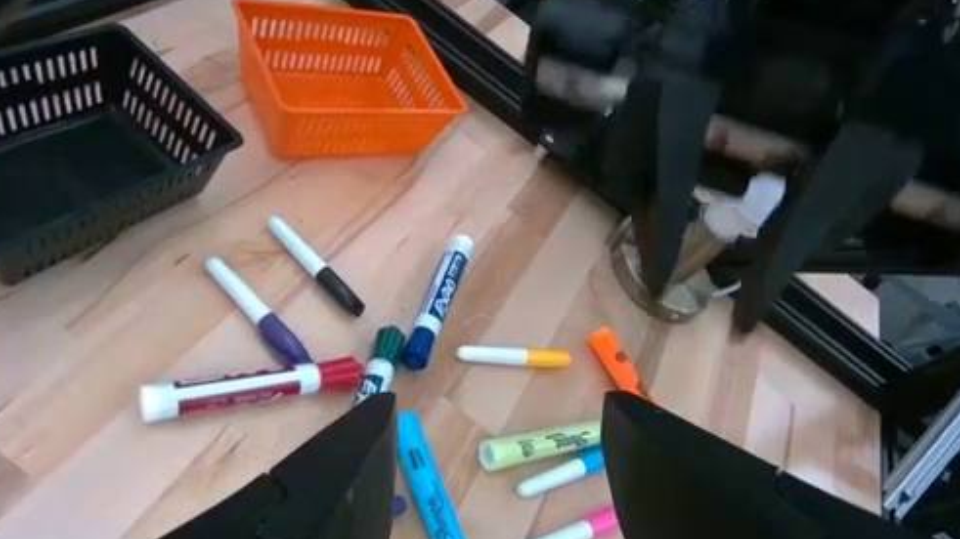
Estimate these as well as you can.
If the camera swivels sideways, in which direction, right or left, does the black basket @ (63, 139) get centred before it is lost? left
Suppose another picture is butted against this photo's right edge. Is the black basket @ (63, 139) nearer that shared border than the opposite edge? no
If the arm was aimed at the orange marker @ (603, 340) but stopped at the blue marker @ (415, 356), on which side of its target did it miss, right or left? left
